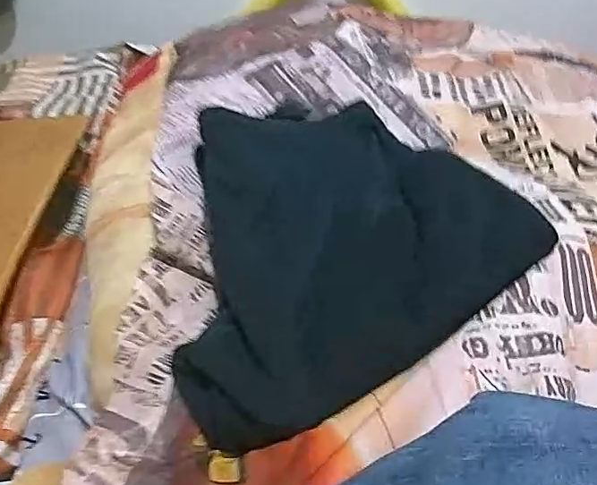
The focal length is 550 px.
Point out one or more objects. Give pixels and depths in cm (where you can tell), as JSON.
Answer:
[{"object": "black garment", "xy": [341, 261], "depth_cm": 38.7}, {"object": "bedspread", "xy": [565, 172]}]

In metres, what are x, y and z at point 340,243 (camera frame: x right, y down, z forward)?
(0.031, 0.001, 0.405)

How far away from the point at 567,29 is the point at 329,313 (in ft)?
4.903

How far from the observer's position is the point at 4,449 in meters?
0.354

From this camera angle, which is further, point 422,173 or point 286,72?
point 286,72

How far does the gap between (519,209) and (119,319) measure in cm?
28.1

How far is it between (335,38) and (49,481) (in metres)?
0.594

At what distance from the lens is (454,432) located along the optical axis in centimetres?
21.1

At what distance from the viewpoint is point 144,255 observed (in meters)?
0.414

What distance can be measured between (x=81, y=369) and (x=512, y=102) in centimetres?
55.5

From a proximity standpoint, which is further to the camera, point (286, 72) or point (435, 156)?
point (286, 72)

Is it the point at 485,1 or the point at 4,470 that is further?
the point at 485,1

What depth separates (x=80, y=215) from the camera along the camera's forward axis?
592mm

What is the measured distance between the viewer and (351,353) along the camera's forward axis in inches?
12.46

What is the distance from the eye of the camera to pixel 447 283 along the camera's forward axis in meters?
0.321

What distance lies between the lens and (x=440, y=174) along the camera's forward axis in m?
0.386

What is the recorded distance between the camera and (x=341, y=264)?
15.14 inches

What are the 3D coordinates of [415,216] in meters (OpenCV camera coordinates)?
(0.081, -0.020, 0.377)
